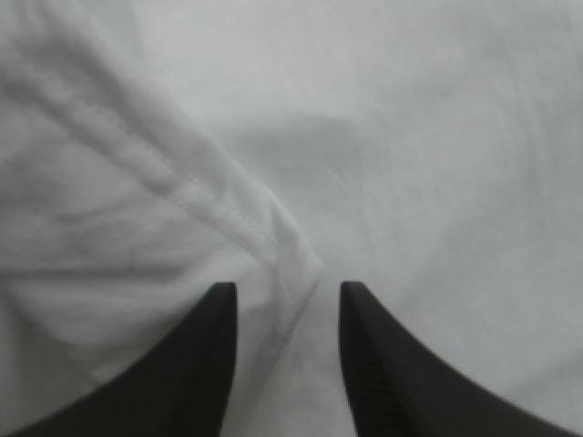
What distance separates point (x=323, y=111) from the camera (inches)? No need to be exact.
Its depth is about 6 inches.
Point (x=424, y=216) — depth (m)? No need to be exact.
The camera is 0.16 metres from point (x=424, y=216).
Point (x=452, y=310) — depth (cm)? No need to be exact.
Looks like 17 centimetres.
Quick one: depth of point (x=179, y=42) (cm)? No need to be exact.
Maybe 13 centimetres.
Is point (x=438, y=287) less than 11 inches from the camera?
Yes.
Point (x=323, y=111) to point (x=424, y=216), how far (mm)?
About 54 millimetres.
